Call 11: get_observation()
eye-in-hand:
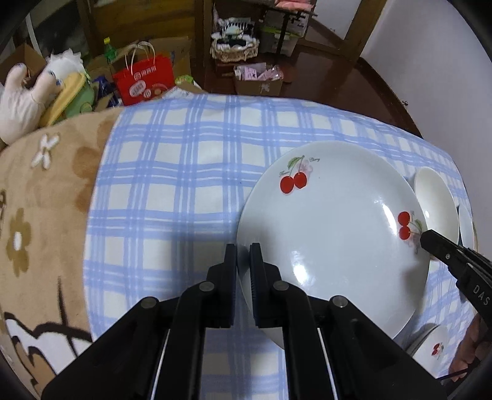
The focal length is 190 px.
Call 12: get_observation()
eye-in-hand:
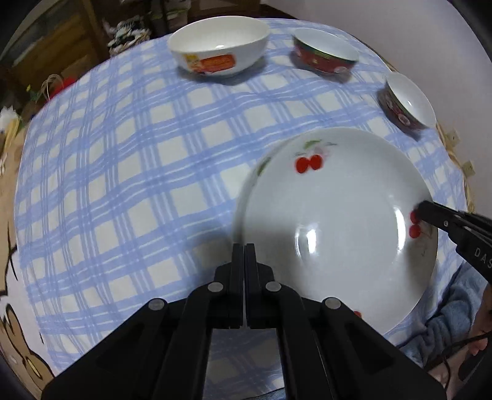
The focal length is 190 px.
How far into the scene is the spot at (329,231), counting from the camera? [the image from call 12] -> ~6.1 in
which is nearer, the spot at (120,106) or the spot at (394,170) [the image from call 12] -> the spot at (394,170)
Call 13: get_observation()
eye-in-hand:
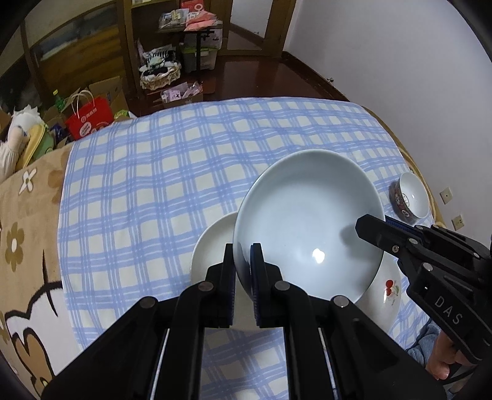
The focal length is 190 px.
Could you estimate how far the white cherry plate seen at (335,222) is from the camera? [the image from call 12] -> ~6.1 in
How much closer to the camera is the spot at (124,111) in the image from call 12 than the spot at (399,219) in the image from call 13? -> 4.4 in
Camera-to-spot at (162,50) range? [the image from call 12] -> ~9.3 in
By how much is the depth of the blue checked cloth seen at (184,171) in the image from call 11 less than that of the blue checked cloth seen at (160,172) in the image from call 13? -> 4.0 in
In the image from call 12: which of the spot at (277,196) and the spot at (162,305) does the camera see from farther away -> the spot at (277,196)
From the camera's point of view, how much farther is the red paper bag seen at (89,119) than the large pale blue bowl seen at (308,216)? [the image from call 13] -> ~17.6 in
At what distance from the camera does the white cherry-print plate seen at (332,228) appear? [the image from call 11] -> ~6.1 in
